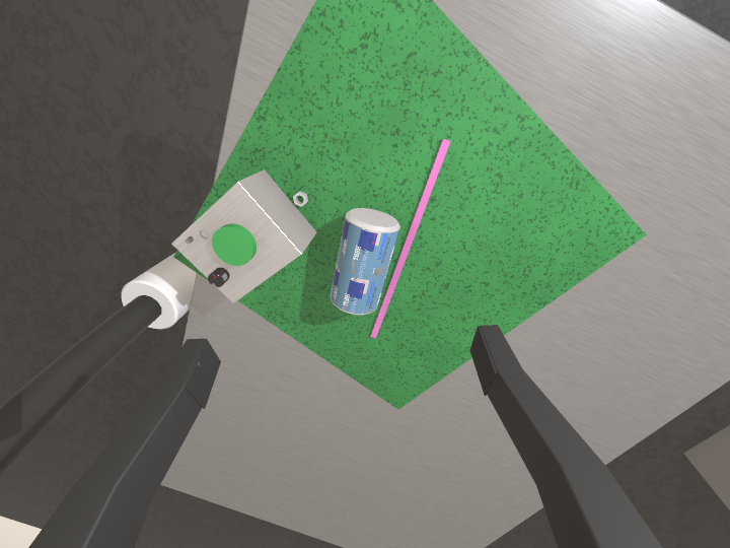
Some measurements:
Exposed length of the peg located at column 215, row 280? 1.6 centimeters
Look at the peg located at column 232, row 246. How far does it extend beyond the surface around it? 1.0 centimeters
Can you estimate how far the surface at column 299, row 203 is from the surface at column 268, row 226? 6.7 centimeters
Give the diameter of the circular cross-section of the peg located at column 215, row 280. 1.9 centimeters
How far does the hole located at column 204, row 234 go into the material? 0.3 centimeters
